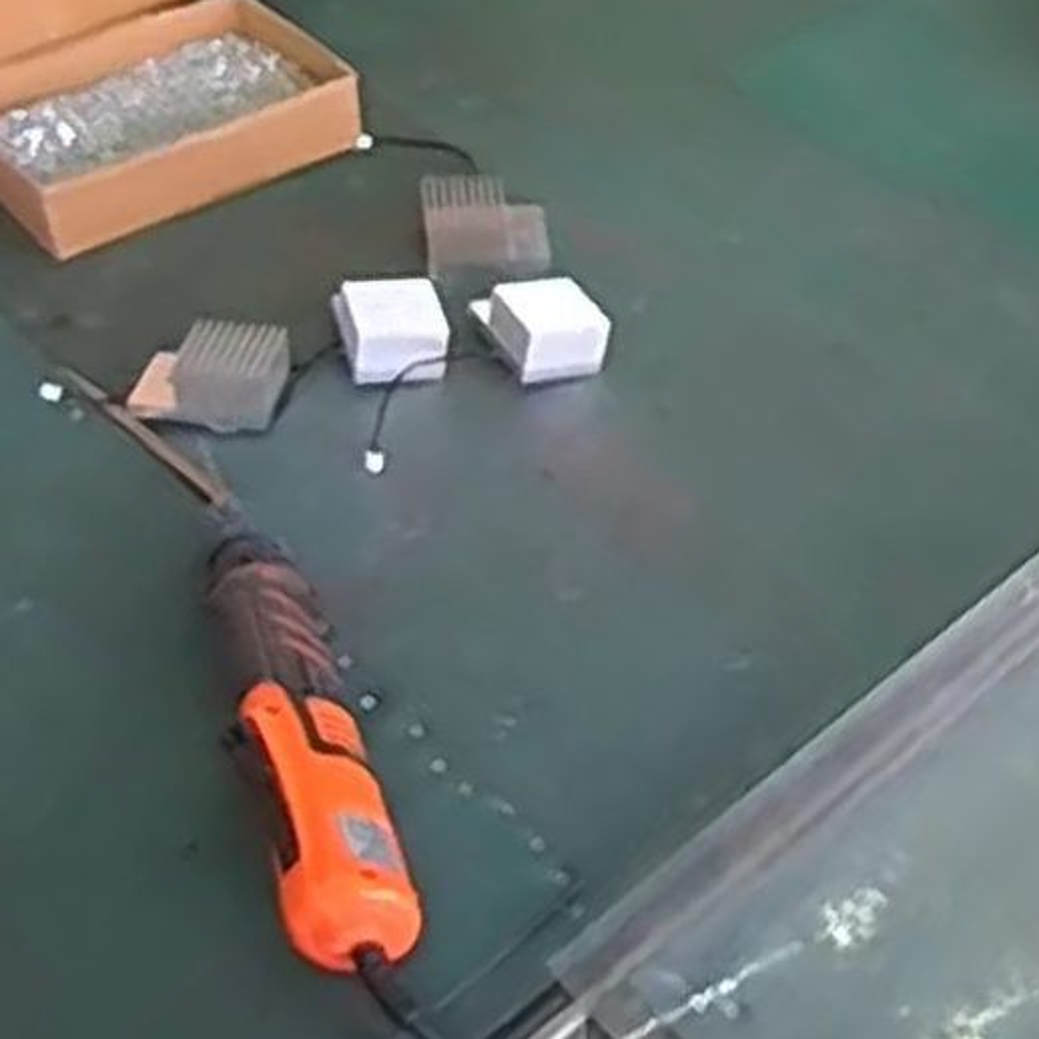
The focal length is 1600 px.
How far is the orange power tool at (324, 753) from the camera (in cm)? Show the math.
Edge pixels: (224, 533), (369, 962)
Physical span parallel to the image plane ≈ 17.6 cm
Apparent span = √((369 - 224)² + (962 - 533)²) = 453 px
Depth = focal length · physical span / apparent span = 1600 · 17.6 / 453 = 62.2 cm
